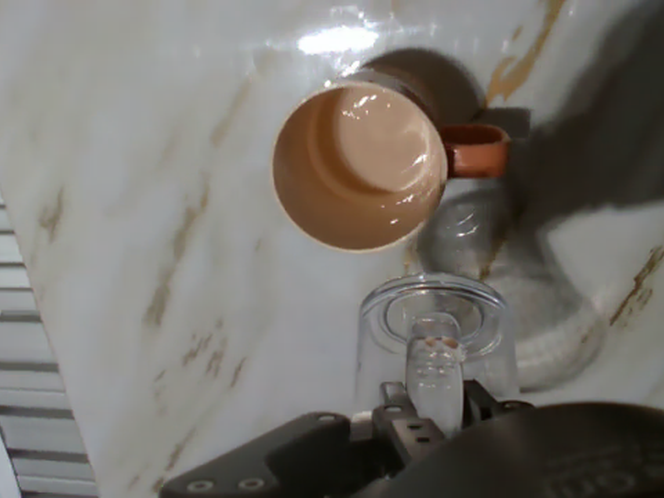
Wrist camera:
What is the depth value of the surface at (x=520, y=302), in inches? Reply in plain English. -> In this image, the depth of the surface at (x=520, y=302) is roughly 16.1 inches.
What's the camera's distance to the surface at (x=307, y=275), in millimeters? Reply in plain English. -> The estimated depth of the surface at (x=307, y=275) from the camera is 430 millimeters.
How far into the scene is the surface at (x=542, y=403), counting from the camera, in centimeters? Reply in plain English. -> In camera coordinates, the surface at (x=542, y=403) has a depth of 42.8 centimeters.
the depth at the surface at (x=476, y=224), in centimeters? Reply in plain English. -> The z-distance from the camera to the surface at (x=476, y=224) is 39.5 centimeters.
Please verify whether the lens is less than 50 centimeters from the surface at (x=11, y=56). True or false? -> True
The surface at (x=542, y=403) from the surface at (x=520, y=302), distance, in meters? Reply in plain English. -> A string stretched from the surface at (x=542, y=403) to the surface at (x=520, y=302) would measure 0.076 meters.
